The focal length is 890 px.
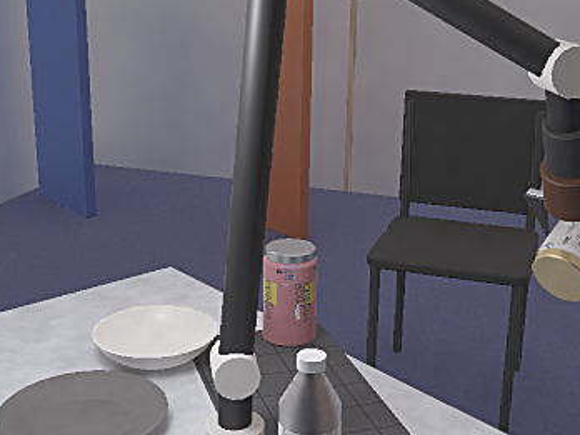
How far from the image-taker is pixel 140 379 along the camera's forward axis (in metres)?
1.209

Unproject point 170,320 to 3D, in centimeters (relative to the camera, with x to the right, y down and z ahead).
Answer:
(-18.3, 15.9, 138.5)

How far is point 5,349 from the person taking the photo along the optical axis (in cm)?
134.0

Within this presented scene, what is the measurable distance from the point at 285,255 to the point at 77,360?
33.6 centimetres

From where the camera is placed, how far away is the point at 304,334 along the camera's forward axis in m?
1.347

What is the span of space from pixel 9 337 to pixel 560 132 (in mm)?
878

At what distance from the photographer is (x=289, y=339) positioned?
1342 millimetres

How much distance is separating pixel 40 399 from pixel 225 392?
0.288 metres

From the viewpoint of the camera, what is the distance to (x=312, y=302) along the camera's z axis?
1343 millimetres

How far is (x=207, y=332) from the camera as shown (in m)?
1.339

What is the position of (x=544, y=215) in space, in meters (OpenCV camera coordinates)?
(0.312, -0.002, 1.085)

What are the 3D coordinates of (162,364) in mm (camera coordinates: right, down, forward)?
(-175, 202, 1241)

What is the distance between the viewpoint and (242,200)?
980mm

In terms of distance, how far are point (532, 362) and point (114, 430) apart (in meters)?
1.983

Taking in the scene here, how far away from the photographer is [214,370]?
1036 millimetres

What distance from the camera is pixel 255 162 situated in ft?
3.172
